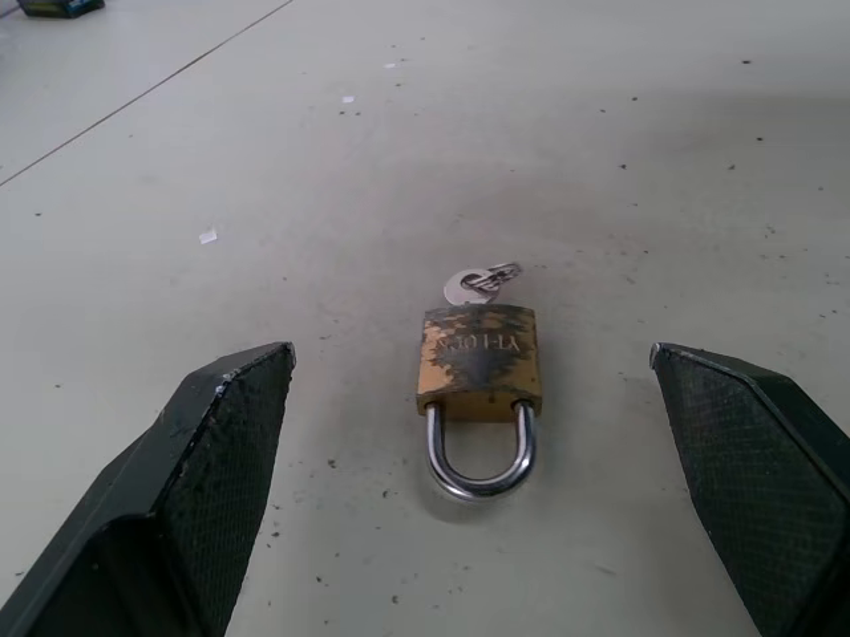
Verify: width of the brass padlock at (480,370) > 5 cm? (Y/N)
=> N
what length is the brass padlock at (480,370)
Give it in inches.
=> 1.6 in
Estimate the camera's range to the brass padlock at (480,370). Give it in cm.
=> 10.1 cm
